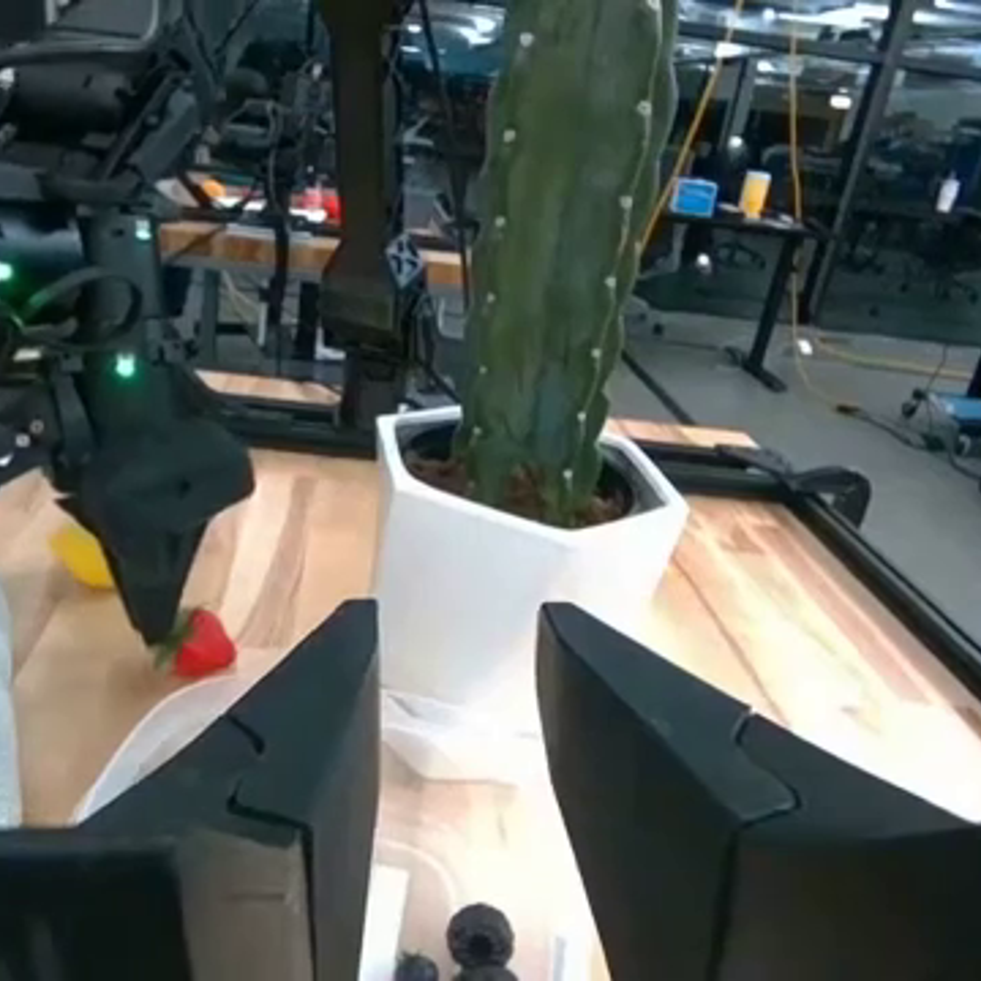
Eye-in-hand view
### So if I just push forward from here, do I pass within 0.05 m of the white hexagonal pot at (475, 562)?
No

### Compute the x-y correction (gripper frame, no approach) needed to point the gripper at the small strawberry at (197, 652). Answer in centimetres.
Left: 10.9 cm; down: 17.5 cm

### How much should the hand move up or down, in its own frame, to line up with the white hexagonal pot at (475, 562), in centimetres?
Down: 9.8 cm

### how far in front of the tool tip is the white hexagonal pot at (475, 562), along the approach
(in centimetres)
23.1 cm

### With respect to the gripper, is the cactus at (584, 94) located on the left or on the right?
Right

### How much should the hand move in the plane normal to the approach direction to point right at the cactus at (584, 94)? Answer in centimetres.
Right: 5.7 cm; up: 7.7 cm

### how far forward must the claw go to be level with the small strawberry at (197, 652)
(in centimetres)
28.8 cm

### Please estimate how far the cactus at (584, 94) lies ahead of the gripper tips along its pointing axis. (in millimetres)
251 mm

